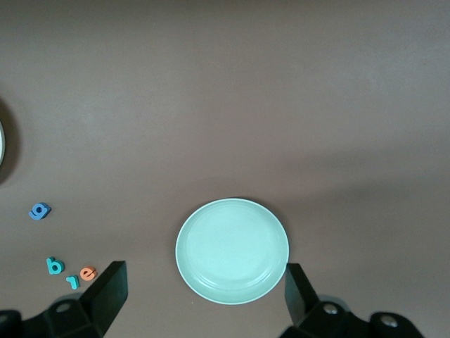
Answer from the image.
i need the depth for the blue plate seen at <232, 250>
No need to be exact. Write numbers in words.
twenty inches

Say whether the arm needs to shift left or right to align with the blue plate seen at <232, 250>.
right

